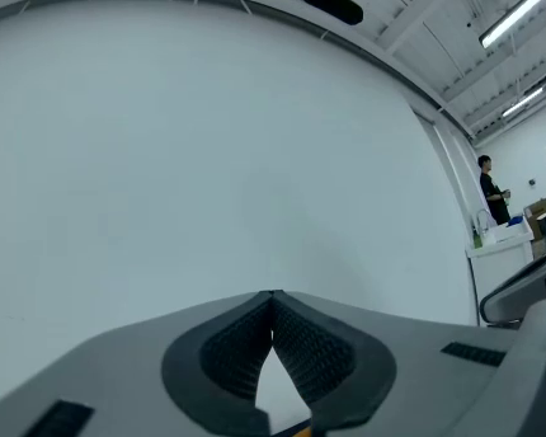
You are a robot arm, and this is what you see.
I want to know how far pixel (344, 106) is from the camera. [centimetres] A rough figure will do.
roughly 89 centimetres
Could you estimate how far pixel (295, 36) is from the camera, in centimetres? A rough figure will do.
roughly 100 centimetres
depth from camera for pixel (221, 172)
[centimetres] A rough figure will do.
roughly 51 centimetres
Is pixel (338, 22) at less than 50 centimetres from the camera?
no
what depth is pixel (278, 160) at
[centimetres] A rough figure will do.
roughly 60 centimetres
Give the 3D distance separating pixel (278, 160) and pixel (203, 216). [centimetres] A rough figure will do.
roughly 30 centimetres
